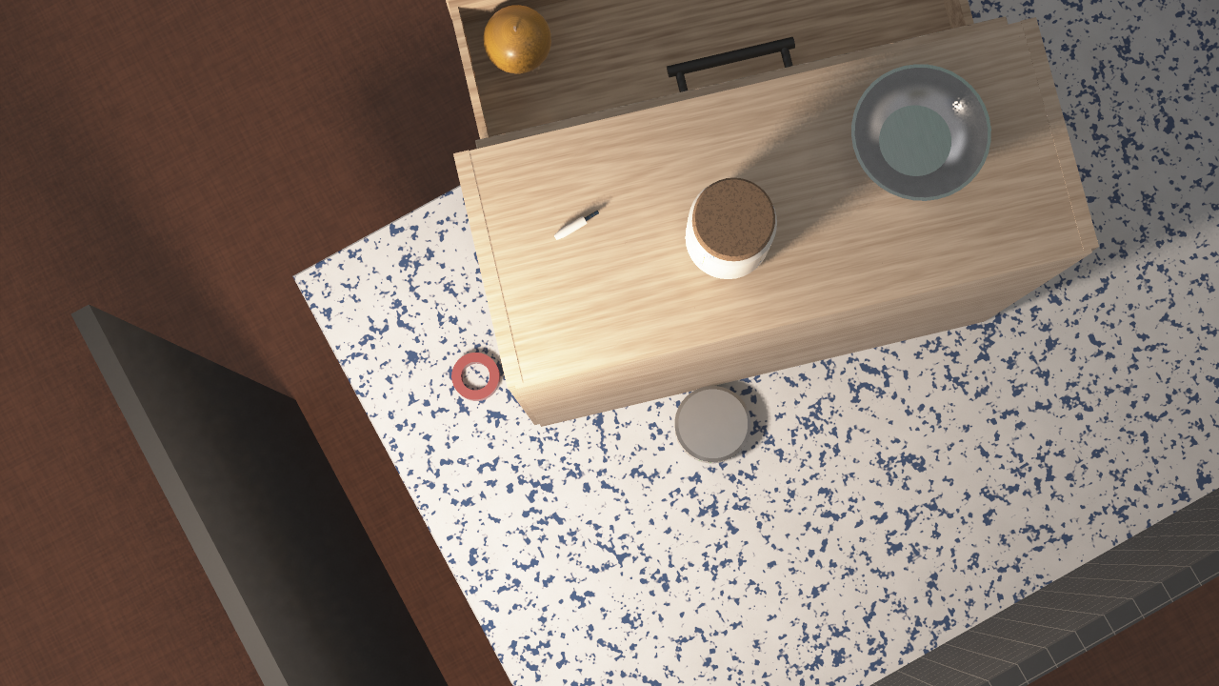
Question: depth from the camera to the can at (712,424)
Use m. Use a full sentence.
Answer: Judging by eye, the can at (712,424) is 1.95 meters from the camera.

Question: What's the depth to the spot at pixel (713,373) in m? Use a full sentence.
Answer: The image puts the spot at pixel (713,373) at a depth of 1.83 meters.

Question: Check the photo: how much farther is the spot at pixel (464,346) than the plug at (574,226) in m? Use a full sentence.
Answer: Depth-wise, the spot at pixel (464,346) exceeds the plug at (574,226) by 0.46 meters.

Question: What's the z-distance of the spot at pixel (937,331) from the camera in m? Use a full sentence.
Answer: The spot at pixel (937,331) is at a depth of 1.97 meters.

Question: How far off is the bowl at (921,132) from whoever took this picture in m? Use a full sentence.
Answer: The estimated depth of the bowl at (921,132) from the camera is 1.55 meters.

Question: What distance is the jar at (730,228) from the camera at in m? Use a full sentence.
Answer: From the lens, the jar at (730,228) is about 1.45 meters away.

